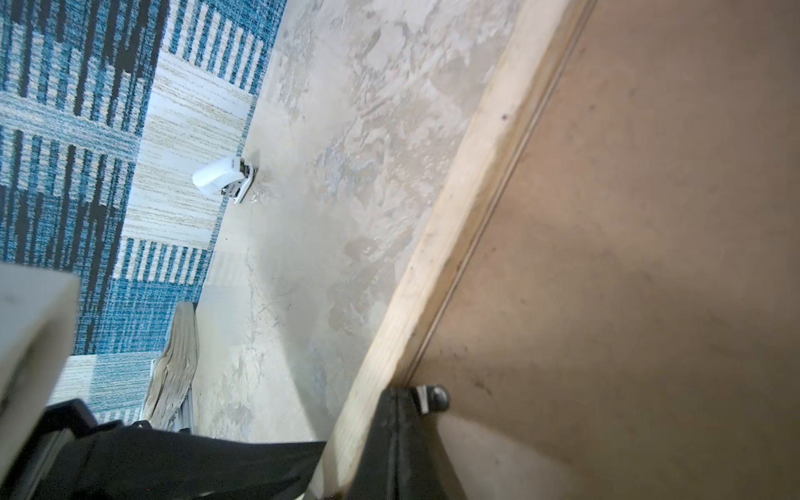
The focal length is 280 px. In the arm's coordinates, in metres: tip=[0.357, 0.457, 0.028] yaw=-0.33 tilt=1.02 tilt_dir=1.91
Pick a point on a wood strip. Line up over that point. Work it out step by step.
Wood strip: pixel (548, 25)
Where the gripper would land: (422, 399)
Offset right in the picture ≈ 0.061 m
Offset up in the picture ≈ 0.110 m
Picture right, in the arm's axes = (cos(yaw), sin(yaw)) = (cos(-0.33), sin(-0.33)) = (0.946, -0.324)
Picture up, in the arm's axes = (-sin(yaw), cos(yaw)) = (0.324, 0.946)
Move = offset right × picture right + offset up × picture up = 0.061 × (0.946, -0.324) + 0.110 × (0.324, 0.946) = (0.093, 0.084) m
New position = tip + move = (0.357, 0.457) + (0.093, 0.084) = (0.450, 0.541) m
Length of the move = √(0.093² + 0.084²) = 0.125 m
Lined up before the move (within 0.02 m)? 0.125 ≥ 0.02, so no
